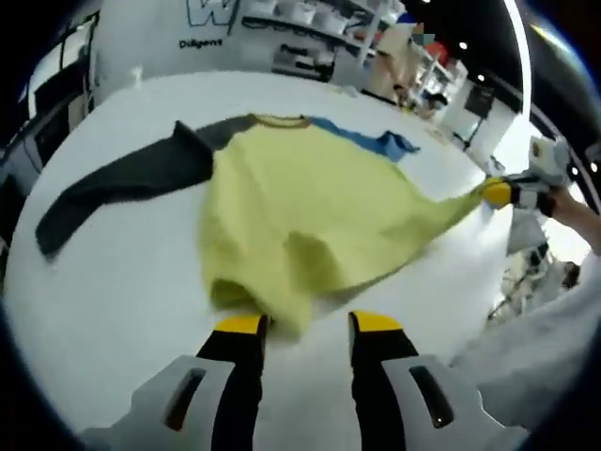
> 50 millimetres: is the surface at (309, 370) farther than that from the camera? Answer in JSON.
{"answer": true}
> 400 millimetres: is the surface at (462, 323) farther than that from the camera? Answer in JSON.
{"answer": false}
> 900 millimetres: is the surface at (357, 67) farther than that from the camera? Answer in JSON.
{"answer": true}
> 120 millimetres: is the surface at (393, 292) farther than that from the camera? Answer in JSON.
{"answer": true}
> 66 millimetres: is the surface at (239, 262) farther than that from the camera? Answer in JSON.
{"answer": true}
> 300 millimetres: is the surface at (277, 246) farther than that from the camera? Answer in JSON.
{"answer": false}
